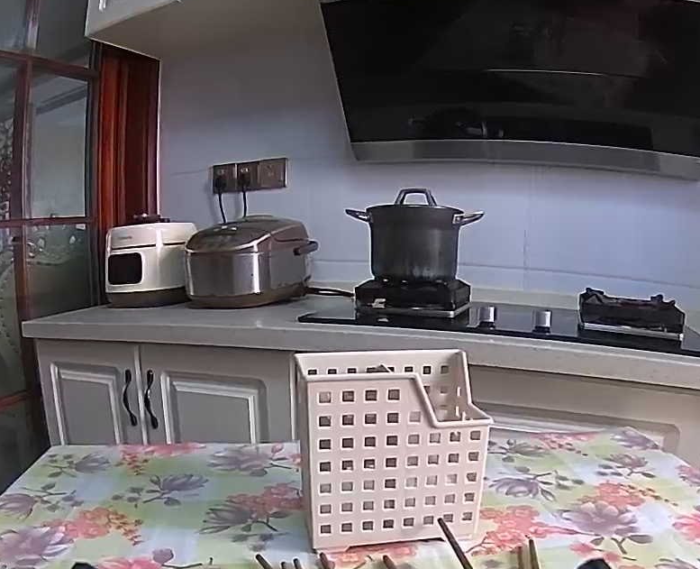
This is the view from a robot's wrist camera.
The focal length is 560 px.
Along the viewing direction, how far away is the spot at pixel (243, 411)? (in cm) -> 105.8 centimeters.
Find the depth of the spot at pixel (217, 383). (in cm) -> 107.4 centimeters.
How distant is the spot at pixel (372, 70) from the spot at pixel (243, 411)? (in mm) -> 851 millimeters.
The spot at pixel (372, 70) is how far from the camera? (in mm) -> 1294 millimeters.
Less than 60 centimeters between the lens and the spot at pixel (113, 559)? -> Yep.
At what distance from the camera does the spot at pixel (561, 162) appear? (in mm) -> 1275 millimeters.
